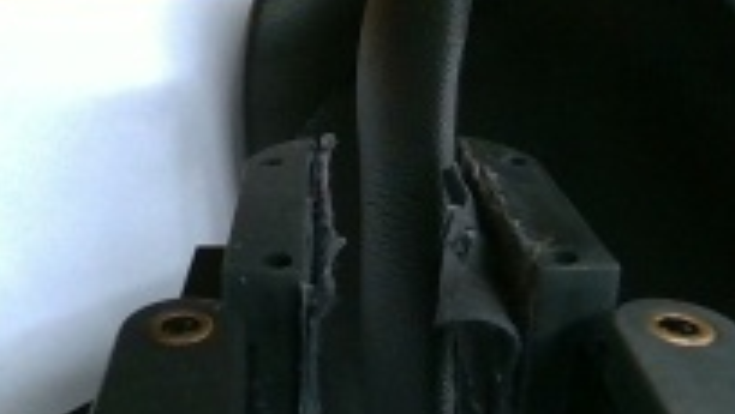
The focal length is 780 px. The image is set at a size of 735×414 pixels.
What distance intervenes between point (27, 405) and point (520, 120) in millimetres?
128

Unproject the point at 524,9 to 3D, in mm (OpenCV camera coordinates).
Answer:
(38, -49, 193)

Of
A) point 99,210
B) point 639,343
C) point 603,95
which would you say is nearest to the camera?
point 639,343

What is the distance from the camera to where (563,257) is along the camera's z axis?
8.1 cm

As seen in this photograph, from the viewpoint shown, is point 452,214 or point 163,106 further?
point 163,106

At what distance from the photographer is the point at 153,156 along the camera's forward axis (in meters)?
0.186

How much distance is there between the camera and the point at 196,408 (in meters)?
0.062

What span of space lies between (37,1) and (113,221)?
7.3cm

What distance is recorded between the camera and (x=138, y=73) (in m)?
0.201

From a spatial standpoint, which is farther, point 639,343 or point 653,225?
point 653,225

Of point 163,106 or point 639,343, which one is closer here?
point 639,343

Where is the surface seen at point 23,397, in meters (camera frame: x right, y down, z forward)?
(-0.062, 0.034, 0.139)

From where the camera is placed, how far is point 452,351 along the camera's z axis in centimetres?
8.9

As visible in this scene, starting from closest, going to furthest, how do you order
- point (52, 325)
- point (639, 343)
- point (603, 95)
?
1. point (639, 343)
2. point (52, 325)
3. point (603, 95)

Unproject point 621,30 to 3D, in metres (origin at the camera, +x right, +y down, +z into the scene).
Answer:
(0.060, -0.042, 0.187)

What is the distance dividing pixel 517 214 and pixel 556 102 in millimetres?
112

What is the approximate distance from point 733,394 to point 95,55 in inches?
6.86

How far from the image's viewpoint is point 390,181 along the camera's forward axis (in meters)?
0.101

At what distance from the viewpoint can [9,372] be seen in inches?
5.52

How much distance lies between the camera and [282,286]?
7.8 centimetres

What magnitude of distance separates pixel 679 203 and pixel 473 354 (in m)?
0.117

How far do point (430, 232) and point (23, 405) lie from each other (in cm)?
8.7

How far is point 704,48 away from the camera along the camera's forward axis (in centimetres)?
18.0
